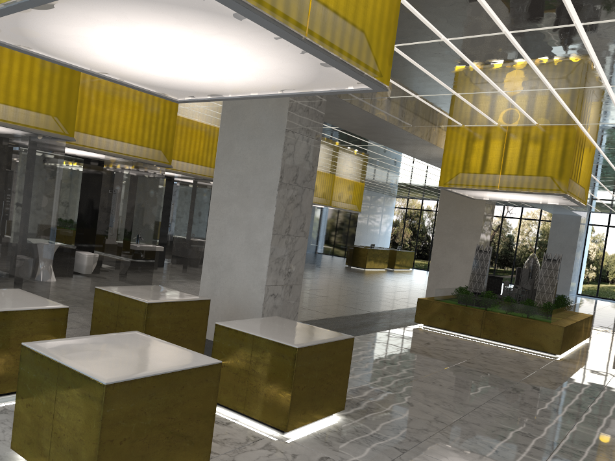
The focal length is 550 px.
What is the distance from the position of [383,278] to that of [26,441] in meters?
30.9

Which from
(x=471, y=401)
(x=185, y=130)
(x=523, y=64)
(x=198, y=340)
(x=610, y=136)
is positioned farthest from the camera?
(x=185, y=130)

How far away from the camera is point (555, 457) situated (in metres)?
8.21

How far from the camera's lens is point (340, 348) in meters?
7.78

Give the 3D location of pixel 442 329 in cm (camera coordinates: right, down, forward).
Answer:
(382, 295, 1787)

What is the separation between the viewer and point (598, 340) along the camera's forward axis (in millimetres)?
21213

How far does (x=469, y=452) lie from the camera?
303 inches

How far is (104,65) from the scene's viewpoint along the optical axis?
597 centimetres

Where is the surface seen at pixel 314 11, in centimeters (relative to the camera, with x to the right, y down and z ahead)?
(5, -184, 485)

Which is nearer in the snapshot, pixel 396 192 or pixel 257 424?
pixel 257 424

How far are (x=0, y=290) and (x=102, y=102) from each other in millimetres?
8386

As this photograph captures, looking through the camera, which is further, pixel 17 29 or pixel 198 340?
pixel 198 340

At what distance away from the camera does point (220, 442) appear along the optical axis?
6320 millimetres

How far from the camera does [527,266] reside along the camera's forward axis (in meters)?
20.5

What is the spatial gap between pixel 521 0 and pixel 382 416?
597cm

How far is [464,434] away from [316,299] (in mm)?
12303

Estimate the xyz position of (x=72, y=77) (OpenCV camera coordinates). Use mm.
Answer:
(-5101, -3427, 11518)

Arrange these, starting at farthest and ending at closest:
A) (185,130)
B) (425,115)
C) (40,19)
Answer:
(185,130) → (425,115) → (40,19)

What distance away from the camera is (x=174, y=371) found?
4921 mm

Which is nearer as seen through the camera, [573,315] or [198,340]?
[198,340]

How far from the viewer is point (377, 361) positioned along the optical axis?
12.1 meters

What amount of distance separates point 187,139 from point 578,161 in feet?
37.8

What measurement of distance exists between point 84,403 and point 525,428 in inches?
281
